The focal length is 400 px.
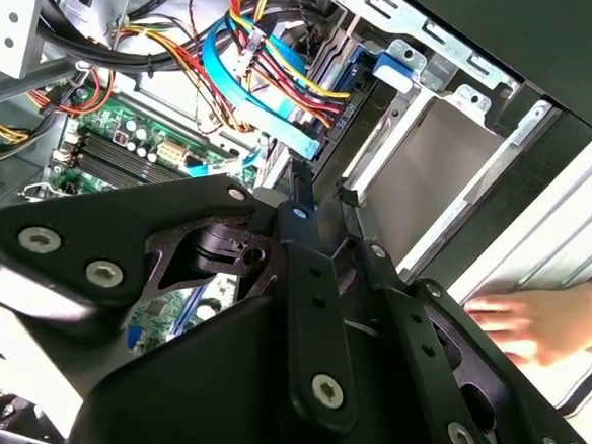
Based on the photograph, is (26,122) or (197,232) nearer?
(197,232)

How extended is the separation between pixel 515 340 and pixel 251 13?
1.235ft

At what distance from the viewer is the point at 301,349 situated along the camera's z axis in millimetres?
70

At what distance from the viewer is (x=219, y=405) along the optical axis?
0.203 ft

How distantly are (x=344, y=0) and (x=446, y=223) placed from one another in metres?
0.11

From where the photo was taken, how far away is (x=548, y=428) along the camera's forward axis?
8.4 centimetres

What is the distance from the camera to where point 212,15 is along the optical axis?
11.61 inches

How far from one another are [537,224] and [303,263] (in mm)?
376

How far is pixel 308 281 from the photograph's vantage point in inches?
3.51

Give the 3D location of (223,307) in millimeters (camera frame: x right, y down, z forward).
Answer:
(-77, 90, 422)

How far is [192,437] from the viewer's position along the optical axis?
5.6cm

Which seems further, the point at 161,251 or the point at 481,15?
the point at 481,15

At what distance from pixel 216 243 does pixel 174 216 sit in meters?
0.02

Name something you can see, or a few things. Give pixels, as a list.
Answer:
- flat blue cable (227, 83)

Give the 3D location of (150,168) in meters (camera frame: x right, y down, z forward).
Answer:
(-0.123, -0.045, 0.337)

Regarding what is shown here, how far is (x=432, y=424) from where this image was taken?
67 mm

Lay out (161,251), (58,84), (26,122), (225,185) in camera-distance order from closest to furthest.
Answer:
1. (161,251)
2. (225,185)
3. (58,84)
4. (26,122)

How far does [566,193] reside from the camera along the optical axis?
1.222 feet
